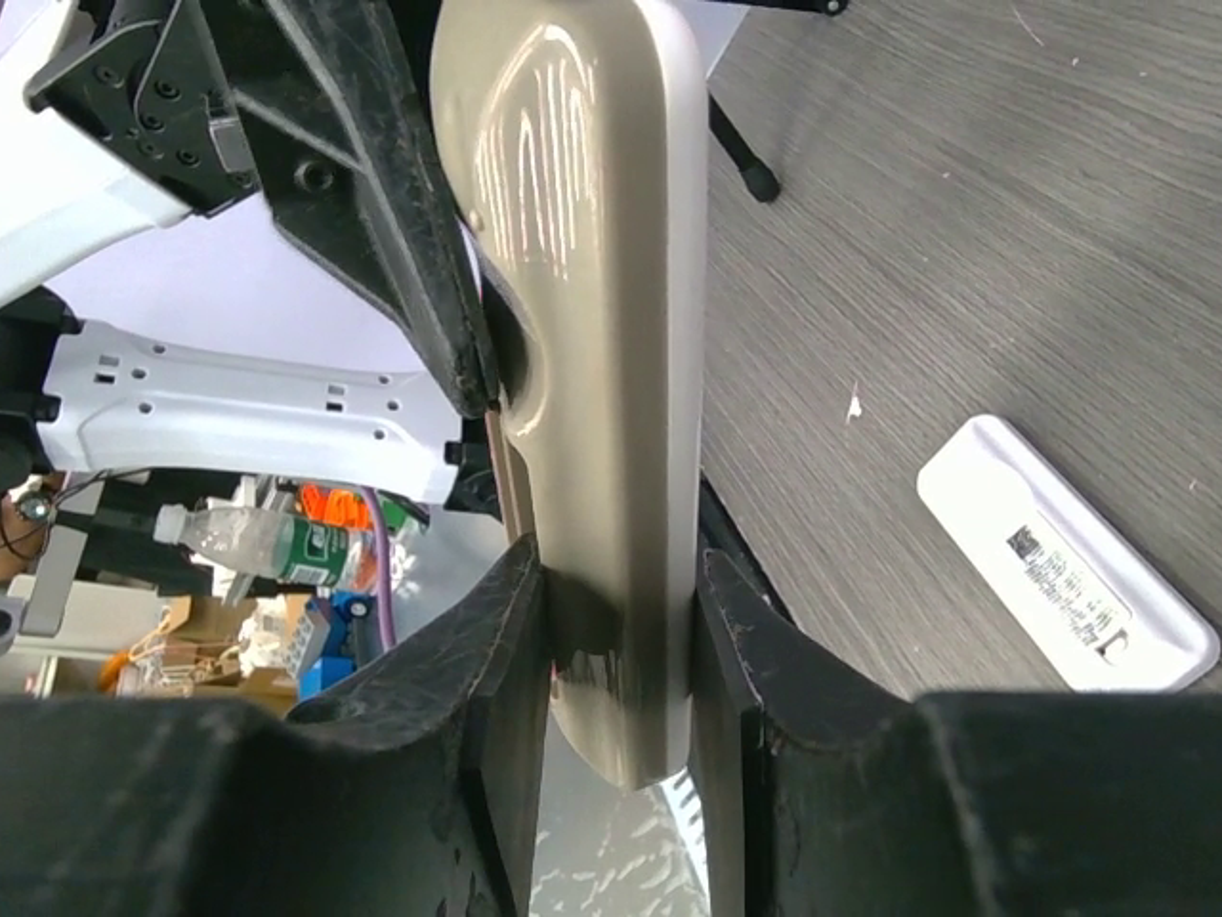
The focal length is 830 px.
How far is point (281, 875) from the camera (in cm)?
4.0
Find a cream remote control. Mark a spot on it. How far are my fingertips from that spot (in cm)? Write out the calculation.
Where the fingertips would meet: pixel (623, 554), depth ~ 14.9 cm
Cream remote control: pixel (1116, 629), depth ~ 29.0 cm
Forward = object depth - fingertip depth = 29.0 - 14.9 = 14.1 cm
Right of the fingertips ~ 17.1 cm
Down from the fingertips ~ 4.3 cm
Total distance = sqrt(forward**2 + right**2 + down**2) = sqrt(14.1**2 + 17.1**2 + 4.3**2) = 22.6 cm
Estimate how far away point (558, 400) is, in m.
0.10
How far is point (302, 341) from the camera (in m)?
0.73
